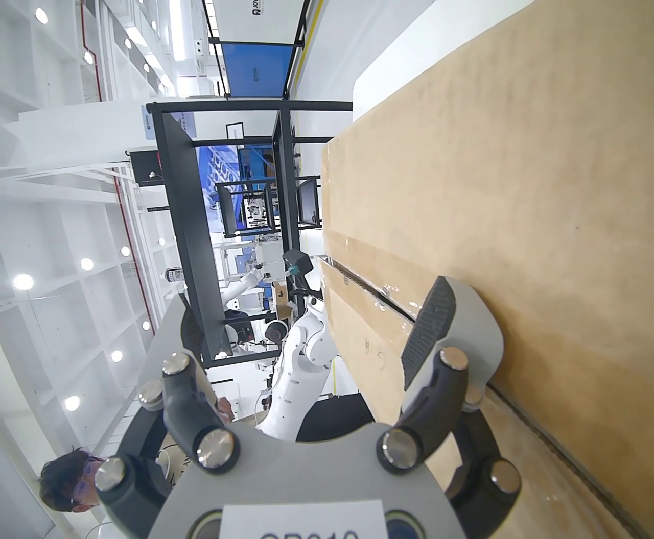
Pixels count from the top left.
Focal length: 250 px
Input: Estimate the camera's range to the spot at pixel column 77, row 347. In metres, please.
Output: Around 3.287 metres.
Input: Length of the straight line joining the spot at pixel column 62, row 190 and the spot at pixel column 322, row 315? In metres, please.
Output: About 4.450 metres apart.
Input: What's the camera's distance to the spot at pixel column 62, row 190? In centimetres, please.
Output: The depth is 315.3 centimetres.
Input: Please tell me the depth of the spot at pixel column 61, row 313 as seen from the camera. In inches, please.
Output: The depth is 121.7 inches.
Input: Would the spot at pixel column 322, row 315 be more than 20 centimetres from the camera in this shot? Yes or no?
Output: Yes.
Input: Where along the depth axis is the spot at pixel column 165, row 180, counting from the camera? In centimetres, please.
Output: That's 65.1 centimetres.
